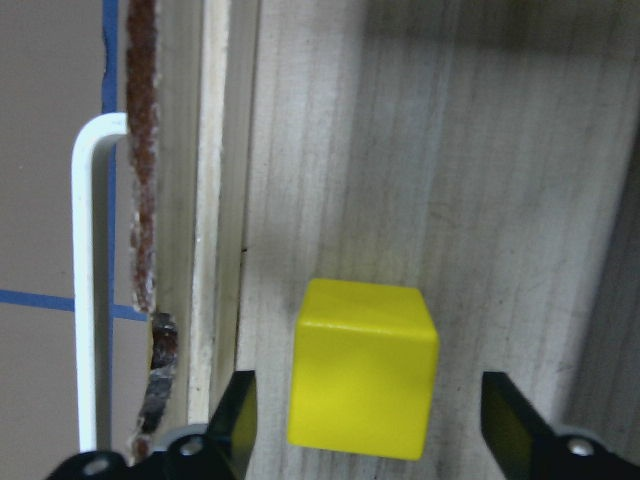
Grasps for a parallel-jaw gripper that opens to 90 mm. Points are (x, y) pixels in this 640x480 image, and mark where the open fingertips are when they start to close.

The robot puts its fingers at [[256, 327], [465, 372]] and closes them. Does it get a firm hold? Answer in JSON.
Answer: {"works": true}

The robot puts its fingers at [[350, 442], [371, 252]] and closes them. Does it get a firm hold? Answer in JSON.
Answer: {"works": true}

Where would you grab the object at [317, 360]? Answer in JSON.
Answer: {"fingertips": [[272, 341], [449, 364]]}

